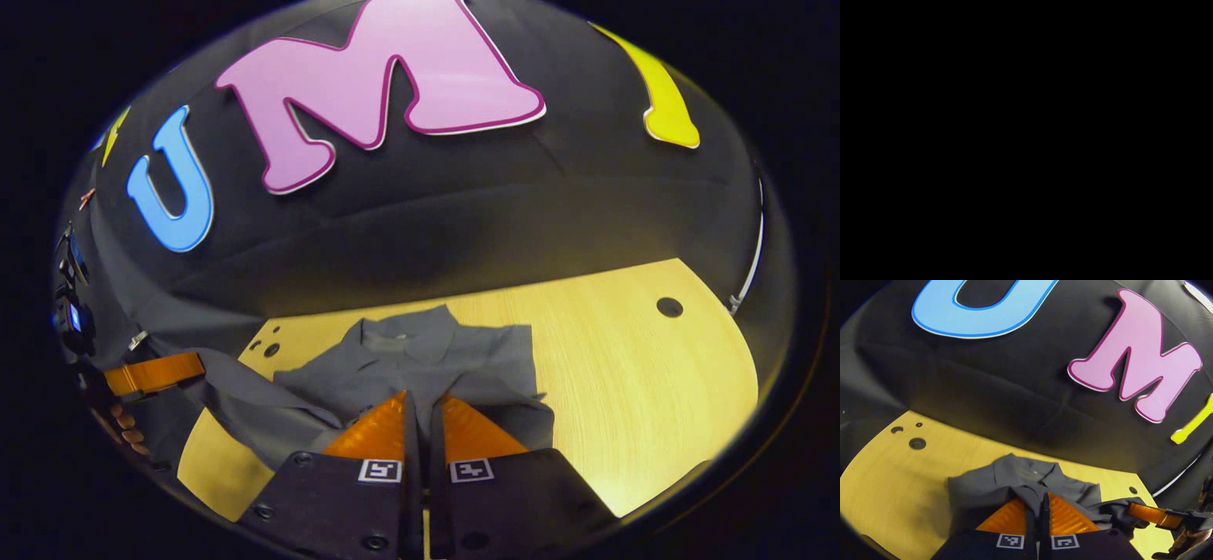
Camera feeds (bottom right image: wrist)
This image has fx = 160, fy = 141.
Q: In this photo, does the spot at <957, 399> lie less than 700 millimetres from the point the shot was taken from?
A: Yes.
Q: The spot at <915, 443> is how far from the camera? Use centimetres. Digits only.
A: 38.1
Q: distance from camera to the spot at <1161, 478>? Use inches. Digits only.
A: 23.6
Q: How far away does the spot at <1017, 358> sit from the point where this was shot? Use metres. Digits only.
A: 0.275
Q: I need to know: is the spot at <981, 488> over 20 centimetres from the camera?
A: Yes.
